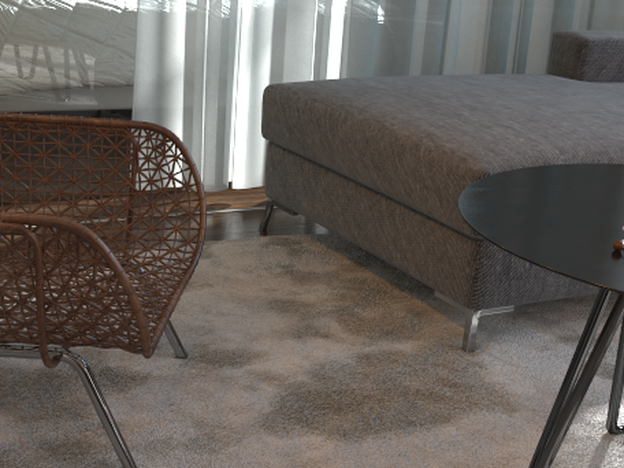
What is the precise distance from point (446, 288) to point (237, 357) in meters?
0.47

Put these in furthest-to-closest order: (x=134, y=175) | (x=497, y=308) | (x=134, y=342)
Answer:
1. (x=497, y=308)
2. (x=134, y=175)
3. (x=134, y=342)

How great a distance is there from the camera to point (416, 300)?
2805 mm

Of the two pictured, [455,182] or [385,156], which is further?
[385,156]

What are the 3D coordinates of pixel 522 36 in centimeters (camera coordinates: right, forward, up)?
(66, 380, 62)

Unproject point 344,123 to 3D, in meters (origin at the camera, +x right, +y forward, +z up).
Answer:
(0.08, 2.84, 0.26)

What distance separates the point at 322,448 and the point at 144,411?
0.33 meters

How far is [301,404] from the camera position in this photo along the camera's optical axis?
2.20 meters

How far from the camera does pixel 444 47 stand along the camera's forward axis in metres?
3.66

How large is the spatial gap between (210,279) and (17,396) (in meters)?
0.75

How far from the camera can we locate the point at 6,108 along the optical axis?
10.1 ft

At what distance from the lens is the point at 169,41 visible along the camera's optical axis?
10.6 ft

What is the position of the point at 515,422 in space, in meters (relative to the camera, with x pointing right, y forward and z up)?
(0.37, 2.18, -0.34)

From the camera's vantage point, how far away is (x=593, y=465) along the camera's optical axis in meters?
2.03

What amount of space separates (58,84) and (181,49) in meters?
0.34

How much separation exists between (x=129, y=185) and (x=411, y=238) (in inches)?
25.1

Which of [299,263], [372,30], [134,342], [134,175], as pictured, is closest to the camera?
[134,342]

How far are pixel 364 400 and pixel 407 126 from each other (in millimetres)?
726

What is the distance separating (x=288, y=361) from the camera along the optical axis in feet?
7.86

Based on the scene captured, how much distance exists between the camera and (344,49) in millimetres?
3496

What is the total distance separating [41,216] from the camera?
5.59 ft

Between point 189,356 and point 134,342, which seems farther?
point 189,356
